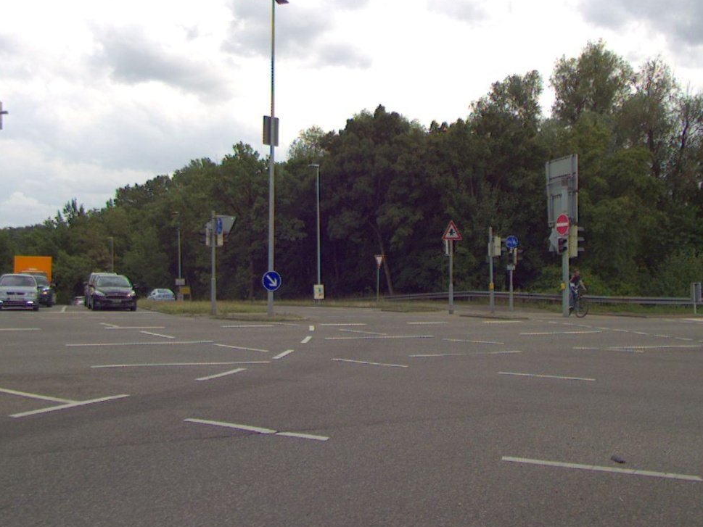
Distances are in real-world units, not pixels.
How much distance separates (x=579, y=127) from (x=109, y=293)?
34.4 m

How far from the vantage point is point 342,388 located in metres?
8.86

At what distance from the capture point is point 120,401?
7.49 m

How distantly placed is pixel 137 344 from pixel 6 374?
13.6 ft

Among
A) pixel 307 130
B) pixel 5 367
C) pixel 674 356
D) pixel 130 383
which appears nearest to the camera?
pixel 130 383

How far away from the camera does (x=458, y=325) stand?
20.1m

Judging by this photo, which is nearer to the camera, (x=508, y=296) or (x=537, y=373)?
(x=537, y=373)

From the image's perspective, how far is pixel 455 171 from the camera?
44429mm

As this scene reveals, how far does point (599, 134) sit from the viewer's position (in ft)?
166

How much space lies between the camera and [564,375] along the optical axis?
1062cm

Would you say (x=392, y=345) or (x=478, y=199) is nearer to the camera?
(x=392, y=345)

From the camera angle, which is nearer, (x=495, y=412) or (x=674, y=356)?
(x=495, y=412)

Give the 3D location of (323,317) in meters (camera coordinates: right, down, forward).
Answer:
(-0.85, 1.56, 21.47)

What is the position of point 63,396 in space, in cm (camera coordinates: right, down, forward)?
(-309, 136, 744)

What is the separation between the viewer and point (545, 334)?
18.3 m

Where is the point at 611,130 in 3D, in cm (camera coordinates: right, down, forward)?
(2122, -1048, 6021)

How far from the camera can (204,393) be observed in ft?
26.3

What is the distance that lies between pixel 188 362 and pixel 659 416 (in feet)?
20.9

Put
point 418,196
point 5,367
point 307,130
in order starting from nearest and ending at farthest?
point 5,367
point 418,196
point 307,130

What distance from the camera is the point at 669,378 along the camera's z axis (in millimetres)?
10890

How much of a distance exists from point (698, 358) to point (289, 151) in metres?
64.3

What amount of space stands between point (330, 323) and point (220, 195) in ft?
109

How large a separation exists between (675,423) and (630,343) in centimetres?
960
